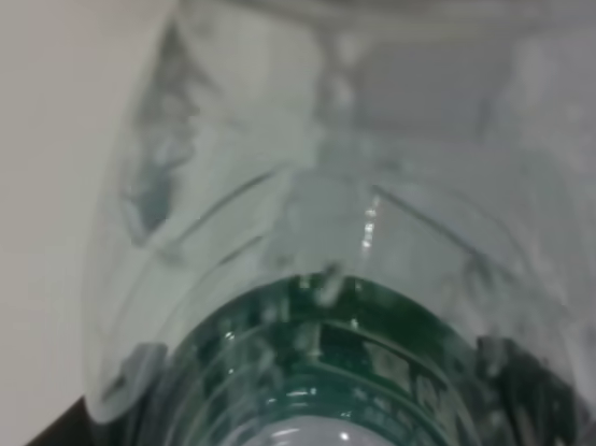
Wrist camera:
Distance of the spot at pixel (60, 27) from camera < 370 millimetres? Answer yes or no. Answer: yes
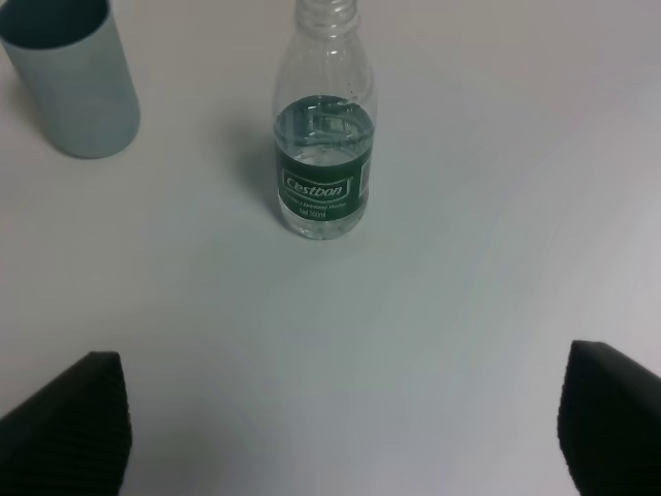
Distance of the spot at pixel (19, 305) from camera < 300 millimetres? Answer yes or no. Answer: no
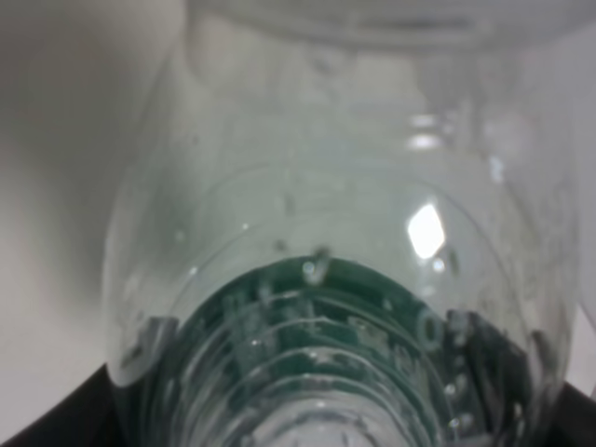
Distance of the spot at pixel (35, 166) from camera < 300 millimetres? Answer yes or no. Answer: yes
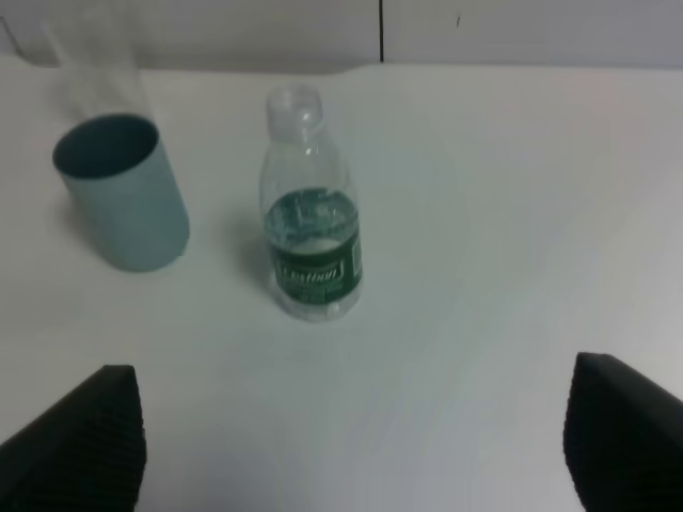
Distance of the spot at pixel (125, 128) from camera < 200 millimetres? Answer yes or no. Answer: no
